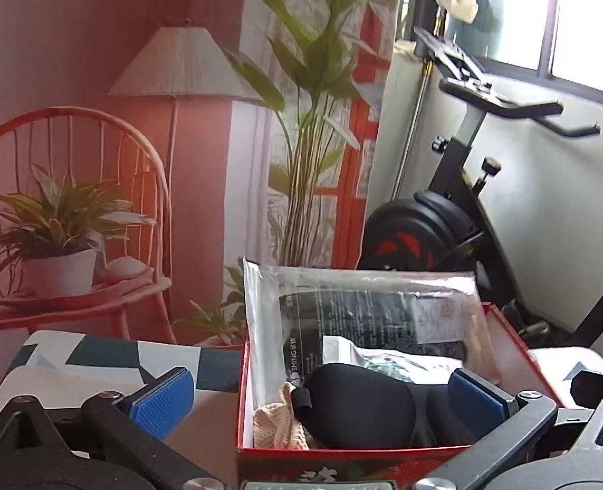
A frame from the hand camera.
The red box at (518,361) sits 38.3 centimeters from the camera.
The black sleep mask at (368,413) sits 29.1 centimeters from the camera.
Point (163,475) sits 6.1 centimeters from the camera.
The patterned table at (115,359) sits 48.5 centimeters from the camera.
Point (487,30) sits 128.0 centimeters from the camera.
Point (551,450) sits 7.6 centimeters from the camera.
